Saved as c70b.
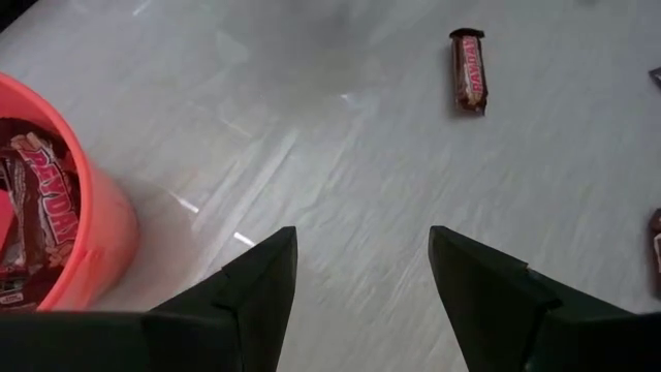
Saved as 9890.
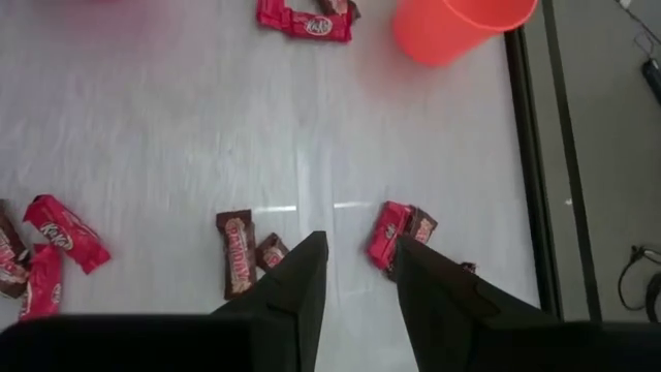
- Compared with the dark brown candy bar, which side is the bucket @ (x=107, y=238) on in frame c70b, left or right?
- Left.
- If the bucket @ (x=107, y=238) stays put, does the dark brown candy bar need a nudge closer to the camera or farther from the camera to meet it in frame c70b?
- Closer.
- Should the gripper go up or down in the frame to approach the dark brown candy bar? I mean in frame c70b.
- Up.
